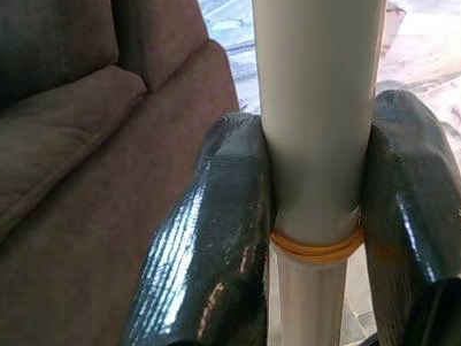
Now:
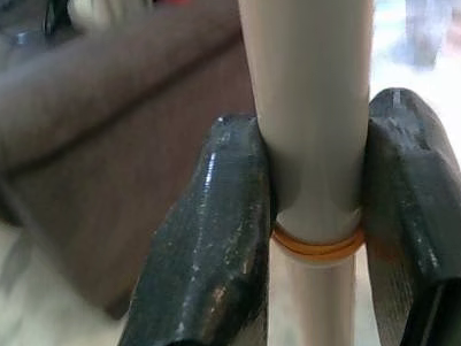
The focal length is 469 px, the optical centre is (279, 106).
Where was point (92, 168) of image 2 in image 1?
out of view
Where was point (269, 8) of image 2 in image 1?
moved
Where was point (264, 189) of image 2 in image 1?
on the gripper
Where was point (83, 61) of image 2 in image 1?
out of view
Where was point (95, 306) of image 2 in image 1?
out of view
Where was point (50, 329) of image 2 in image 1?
out of view
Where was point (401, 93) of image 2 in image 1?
on the gripper
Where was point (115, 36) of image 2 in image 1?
out of view
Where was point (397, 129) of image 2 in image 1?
on the gripper
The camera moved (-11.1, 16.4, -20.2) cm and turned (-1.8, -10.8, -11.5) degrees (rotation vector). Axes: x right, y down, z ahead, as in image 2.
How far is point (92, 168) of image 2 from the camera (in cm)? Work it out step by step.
In image 1: out of view, so can't triangulate
Depth ≈ 77.3 cm
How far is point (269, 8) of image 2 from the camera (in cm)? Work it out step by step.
In image 1: it moved, so can't triangulate
Depth ≈ 6.8 cm
